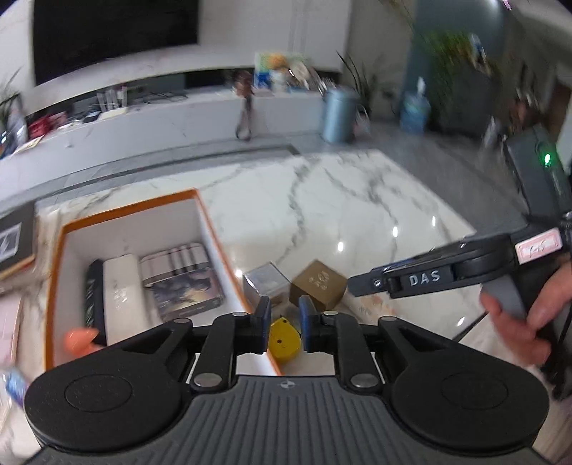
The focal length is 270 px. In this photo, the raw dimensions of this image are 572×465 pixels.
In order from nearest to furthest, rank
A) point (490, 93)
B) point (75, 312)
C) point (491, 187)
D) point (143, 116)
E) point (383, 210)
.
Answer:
1. point (75, 312)
2. point (383, 210)
3. point (143, 116)
4. point (491, 187)
5. point (490, 93)

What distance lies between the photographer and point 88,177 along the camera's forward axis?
4.035 ft

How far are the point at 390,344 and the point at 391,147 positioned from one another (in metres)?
1.999

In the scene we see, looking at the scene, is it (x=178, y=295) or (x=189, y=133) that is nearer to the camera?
(x=178, y=295)

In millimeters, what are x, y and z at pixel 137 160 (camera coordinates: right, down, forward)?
(-888, -459, 1374)

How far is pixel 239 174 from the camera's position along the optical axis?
572mm

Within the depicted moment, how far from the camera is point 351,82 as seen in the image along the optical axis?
181.9cm

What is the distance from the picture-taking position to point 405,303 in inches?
13.89

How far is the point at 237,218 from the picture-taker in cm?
46.3

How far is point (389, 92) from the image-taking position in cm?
202.6

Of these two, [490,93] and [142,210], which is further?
[490,93]

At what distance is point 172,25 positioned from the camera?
107.2 centimetres

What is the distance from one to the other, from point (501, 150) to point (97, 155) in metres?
4.016

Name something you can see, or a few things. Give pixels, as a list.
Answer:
- orange box (54, 286)

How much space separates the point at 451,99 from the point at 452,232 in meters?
2.300

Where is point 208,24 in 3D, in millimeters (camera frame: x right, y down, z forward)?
(-477, -1299, 1198)

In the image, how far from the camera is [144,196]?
0.490 m

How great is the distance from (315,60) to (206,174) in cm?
160.1
